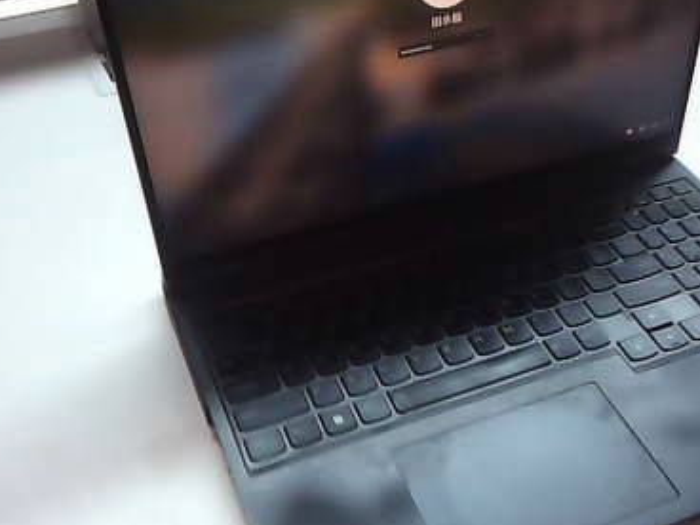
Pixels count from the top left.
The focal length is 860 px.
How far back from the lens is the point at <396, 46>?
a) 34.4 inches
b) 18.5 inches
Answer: b
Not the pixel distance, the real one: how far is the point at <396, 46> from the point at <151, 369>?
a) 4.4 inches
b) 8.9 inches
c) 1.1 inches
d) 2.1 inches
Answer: b
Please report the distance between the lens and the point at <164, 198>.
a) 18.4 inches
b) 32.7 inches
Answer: a
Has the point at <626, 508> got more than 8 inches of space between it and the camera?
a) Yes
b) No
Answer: a
